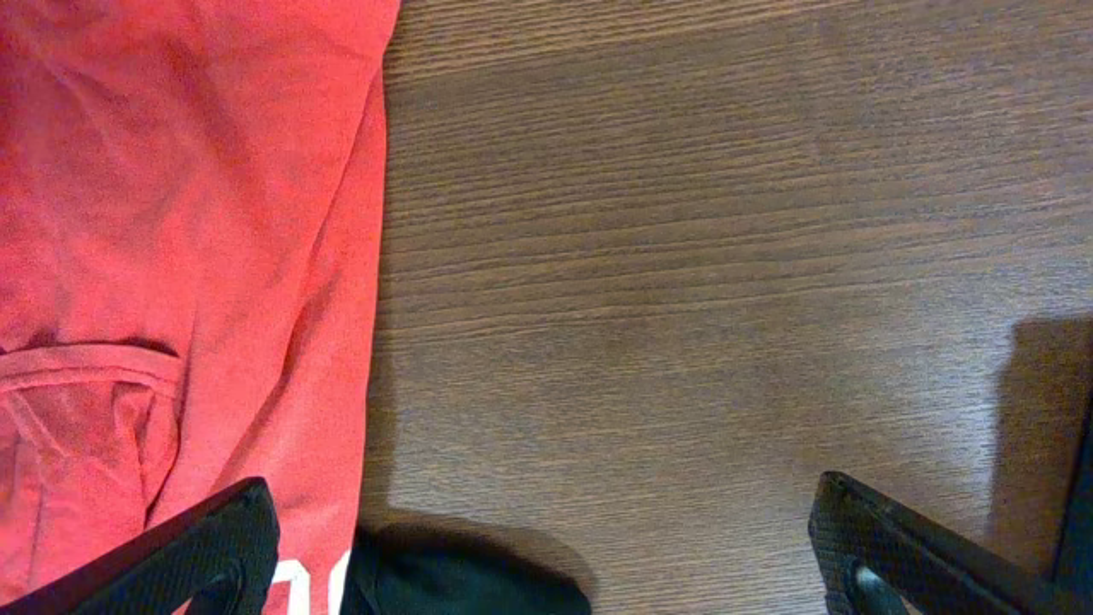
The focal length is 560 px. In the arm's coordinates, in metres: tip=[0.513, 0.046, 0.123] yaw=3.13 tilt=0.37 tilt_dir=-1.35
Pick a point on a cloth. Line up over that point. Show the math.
Cloth: pixel (195, 146)
Going straight down, the gripper lands at: (573, 361)
Offset right in the picture: about -0.140 m
Offset up in the picture: about 0.082 m
Picture right, in the arm's axes = (cos(yaw), sin(yaw)) = (cos(3.13), sin(3.13)) = (-1.000, 0.012)
Picture up, in the arm's axes = (-sin(yaw), cos(yaw)) = (-0.012, -1.000)
Move = offset right * picture right + offset up * picture up = -0.140 * (-1.000, 0.012) + 0.082 * (-0.012, -1.000) = (0.139, -0.084) m
New position = tip + move = (0.513, 0.046) + (0.139, -0.084) = (0.652, -0.038) m
Length of the move = sqrt(0.139^2 + (-0.084)^2) = 0.162 m
Lined up before the move (within 0.02 m)? 0.162 >= 0.02, so no
